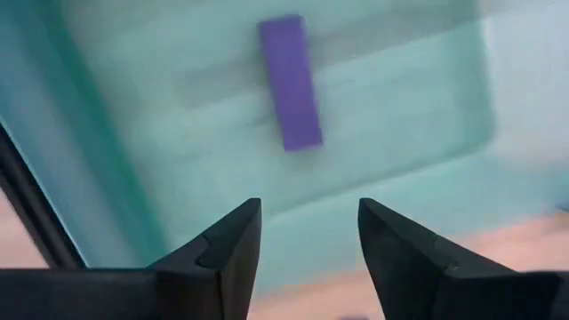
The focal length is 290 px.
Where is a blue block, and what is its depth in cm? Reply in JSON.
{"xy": [291, 82], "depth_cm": 17.2}
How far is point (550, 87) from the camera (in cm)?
18.5
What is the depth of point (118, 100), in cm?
18.6
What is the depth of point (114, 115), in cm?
18.8
